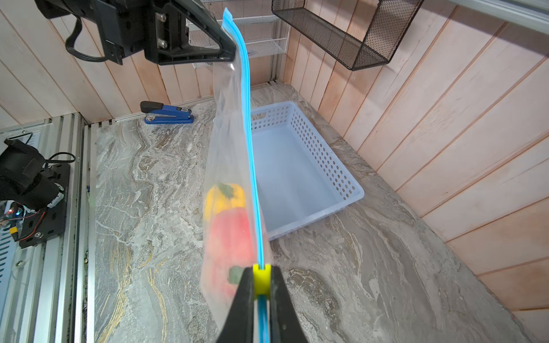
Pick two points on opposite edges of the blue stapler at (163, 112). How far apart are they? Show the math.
True size ≈ 14.4 cm
Opposite edges: (143, 112), (191, 112)
Size in the image = 191 - 143 = 48 px
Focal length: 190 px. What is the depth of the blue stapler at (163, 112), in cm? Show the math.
Distance = focal length × true size / size in the image = 190 × 14.4 / 48 = 57.0 cm
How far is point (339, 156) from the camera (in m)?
0.595
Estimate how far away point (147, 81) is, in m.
0.646
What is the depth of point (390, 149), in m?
0.521
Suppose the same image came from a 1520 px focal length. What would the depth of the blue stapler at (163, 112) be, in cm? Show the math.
Distance = focal length × true size / size in the image = 1520 × 14.4 / 48 = 456.0 cm
